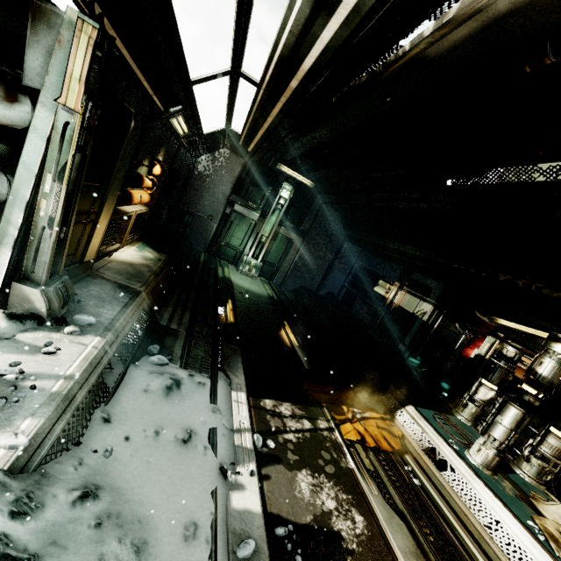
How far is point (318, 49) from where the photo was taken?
8.87ft

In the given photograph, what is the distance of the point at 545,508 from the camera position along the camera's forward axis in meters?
4.13

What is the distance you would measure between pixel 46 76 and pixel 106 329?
7.92ft

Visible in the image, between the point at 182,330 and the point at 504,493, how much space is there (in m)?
5.52

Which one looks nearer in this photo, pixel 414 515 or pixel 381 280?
pixel 414 515

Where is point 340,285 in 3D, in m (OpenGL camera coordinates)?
(2.85, -0.23, -13.33)

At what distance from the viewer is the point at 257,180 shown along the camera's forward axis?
11242mm

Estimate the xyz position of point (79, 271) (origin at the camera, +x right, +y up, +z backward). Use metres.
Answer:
(-2.84, 0.13, -3.97)

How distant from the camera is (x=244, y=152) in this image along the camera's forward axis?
9570 mm

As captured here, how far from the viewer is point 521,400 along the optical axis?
4281mm

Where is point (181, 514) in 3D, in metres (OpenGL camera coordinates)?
(-0.78, -1.84, -2.20)

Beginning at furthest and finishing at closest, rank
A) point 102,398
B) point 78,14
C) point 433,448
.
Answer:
point 433,448 > point 102,398 > point 78,14

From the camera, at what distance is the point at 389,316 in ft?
31.6

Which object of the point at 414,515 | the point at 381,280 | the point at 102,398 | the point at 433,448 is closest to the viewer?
the point at 102,398

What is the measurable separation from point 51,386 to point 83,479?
2.53 ft

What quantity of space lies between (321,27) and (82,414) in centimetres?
394

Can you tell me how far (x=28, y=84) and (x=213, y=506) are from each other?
12.7 feet

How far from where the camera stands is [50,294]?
110 inches

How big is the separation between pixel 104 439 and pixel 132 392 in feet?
2.21

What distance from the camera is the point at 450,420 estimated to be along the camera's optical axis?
19.1ft

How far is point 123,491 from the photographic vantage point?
2.11 metres

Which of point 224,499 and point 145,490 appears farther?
point 224,499

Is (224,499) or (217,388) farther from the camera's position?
(217,388)
